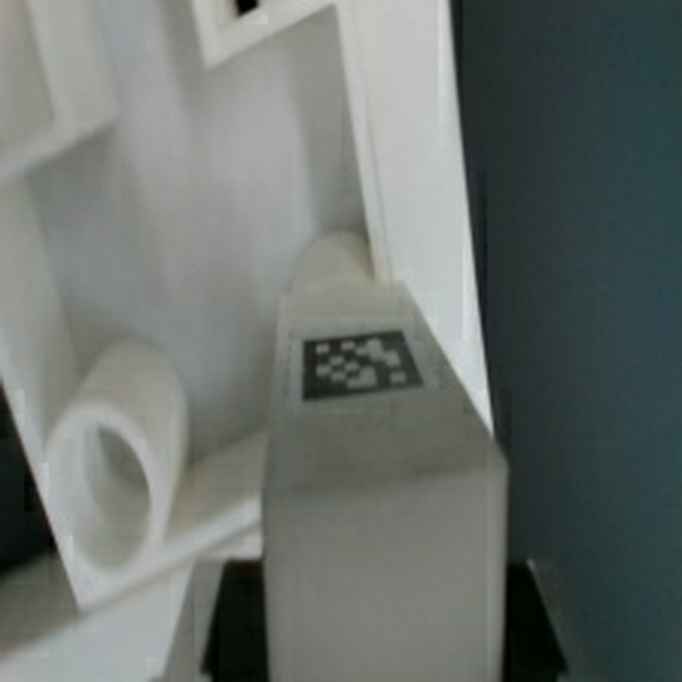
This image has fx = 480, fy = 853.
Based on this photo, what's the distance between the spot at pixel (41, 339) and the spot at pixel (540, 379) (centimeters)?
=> 15.3 centimeters.
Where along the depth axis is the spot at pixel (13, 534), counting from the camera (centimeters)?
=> 16.8 centimeters.
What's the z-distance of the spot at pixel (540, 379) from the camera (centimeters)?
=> 16.0 centimeters.
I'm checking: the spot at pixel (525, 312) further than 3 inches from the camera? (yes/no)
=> Yes.
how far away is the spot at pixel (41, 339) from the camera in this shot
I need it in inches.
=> 5.4 inches.
